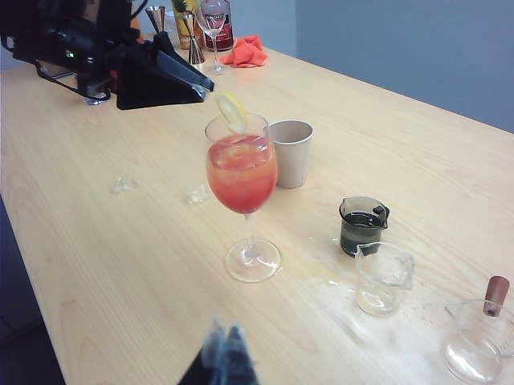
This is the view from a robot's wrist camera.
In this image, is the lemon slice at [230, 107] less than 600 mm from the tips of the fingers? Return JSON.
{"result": true}
